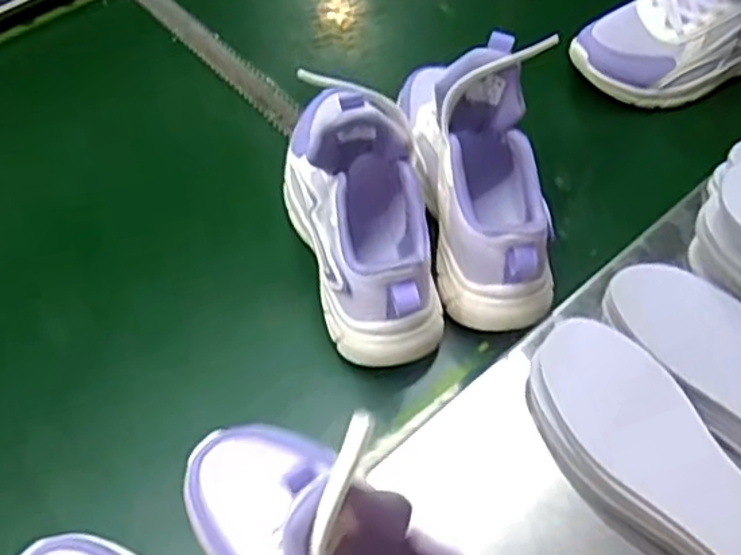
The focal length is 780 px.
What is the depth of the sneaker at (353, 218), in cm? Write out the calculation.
Edges: (326, 77), (387, 366)
Real size across the view ≈ 21.0 cm
Size in the image = √((387 - 326)² + (366 - 77)²) = 295 px
Depth = focal length · real size / size in the image = 780 · 21.0 / 295 = 55.5 cm
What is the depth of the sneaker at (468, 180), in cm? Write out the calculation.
Edges: (494, 30), (487, 331)
Real size across the view ≈ 21.5 cm
Size in the image = √((494 - 487)² + (331 - 30)²) = 301 px
Depth = focal length · real size / size in the image = 780 · 21.5 / 301 = 55.7 cm
